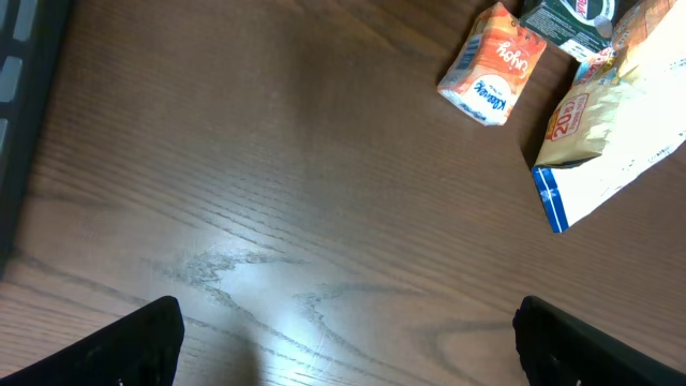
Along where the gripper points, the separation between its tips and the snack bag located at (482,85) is 7.3 inches.
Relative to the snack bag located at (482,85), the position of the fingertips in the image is lower.
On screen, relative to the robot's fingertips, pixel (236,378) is lower.
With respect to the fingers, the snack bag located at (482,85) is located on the right.
